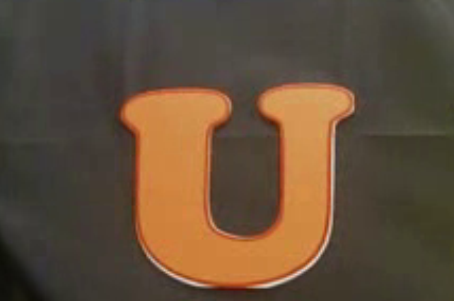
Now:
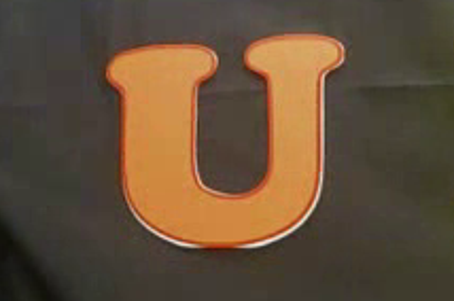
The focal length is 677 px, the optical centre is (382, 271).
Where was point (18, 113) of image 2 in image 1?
[29, 148]
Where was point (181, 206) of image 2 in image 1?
[193, 247]
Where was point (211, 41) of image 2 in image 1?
[225, 87]
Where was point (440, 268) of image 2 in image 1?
out of view
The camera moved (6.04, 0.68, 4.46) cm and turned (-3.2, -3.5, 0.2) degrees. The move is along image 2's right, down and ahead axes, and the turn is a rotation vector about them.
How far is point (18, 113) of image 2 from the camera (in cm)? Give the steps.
Same point in image 1: (29, 148)
Lens distortion: too large to triangulate
Depth by eye ≈ 80.7 cm
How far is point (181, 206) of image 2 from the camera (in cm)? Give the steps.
Same point in image 1: (193, 247)
Lens distortion: too large to triangulate
Depth by eye ≈ 80.4 cm
